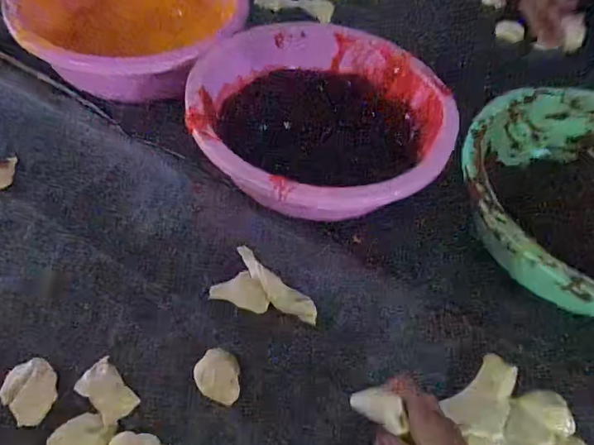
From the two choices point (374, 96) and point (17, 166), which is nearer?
point (17, 166)

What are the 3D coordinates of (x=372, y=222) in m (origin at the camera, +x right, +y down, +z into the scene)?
(0.099, 0.001, 0.606)

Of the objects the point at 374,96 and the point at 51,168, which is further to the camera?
the point at 374,96

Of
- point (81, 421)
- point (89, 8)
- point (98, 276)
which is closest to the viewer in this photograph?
point (81, 421)

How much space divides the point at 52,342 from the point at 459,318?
1.543 ft

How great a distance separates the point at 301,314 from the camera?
55.6 centimetres

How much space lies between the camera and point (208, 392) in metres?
0.49

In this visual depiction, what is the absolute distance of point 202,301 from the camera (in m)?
0.56

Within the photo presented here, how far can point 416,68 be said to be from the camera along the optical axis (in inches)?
26.82

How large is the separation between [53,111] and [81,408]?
0.49 m

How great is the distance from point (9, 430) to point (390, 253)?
0.46 meters

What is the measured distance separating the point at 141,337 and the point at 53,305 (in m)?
0.11

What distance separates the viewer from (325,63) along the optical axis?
73.8cm

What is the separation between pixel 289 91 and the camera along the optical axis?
29.59 inches

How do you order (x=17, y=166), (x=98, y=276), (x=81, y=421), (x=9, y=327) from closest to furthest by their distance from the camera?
(x=81, y=421)
(x=9, y=327)
(x=98, y=276)
(x=17, y=166)

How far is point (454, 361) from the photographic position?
0.53m

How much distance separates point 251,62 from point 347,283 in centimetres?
37.5

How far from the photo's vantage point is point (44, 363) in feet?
1.64

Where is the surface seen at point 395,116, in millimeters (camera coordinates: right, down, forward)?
(158, -170, 737)

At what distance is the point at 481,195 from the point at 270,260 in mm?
270

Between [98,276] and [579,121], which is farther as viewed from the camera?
[579,121]

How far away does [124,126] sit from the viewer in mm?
732

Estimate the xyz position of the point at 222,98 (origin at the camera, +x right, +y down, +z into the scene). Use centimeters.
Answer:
(-11.5, -19.3, 71.9)
